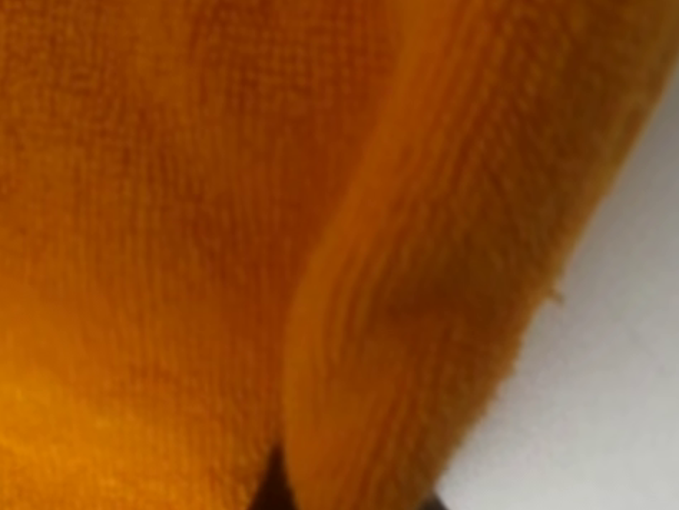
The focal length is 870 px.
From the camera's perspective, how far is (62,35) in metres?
0.095

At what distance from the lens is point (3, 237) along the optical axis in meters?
0.103

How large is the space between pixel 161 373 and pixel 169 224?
0.067ft

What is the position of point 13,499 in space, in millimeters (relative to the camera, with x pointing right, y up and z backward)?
(-45, -34, -120)

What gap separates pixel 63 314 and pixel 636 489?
8.0 centimetres

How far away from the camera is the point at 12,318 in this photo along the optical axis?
0.353 ft

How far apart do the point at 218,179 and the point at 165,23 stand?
1.8 cm

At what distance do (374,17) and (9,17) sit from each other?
0.130ft

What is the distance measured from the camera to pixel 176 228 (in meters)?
0.102

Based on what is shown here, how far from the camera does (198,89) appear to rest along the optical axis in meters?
0.096

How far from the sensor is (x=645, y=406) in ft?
0.384

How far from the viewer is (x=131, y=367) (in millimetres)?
109

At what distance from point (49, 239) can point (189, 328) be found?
0.020 m

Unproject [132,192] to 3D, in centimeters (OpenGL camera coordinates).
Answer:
(-2.4, 0.7, -10.0)

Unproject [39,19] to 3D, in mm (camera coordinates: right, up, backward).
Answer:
(-33, 26, -94)

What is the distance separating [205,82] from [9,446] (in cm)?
5.8

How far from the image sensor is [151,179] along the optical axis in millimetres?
100

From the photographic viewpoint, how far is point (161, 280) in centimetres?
10.5
